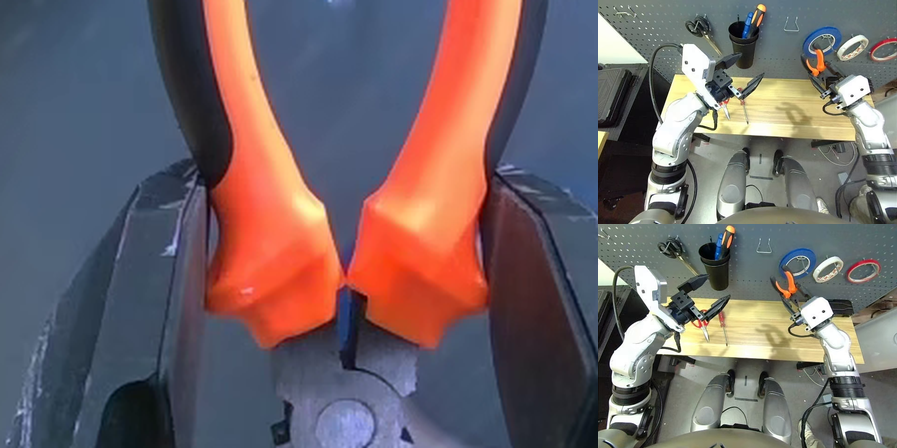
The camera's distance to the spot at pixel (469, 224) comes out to 11.7 cm.
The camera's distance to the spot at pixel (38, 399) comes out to 7.8 cm.
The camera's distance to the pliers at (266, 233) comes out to 11.0 cm.
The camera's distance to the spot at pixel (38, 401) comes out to 7.7 cm.
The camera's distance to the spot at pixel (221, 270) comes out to 11.2 cm.
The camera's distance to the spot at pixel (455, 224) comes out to 11.5 cm.
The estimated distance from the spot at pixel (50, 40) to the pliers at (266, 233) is 22.5 cm.
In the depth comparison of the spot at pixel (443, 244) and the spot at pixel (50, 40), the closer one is the spot at pixel (443, 244).
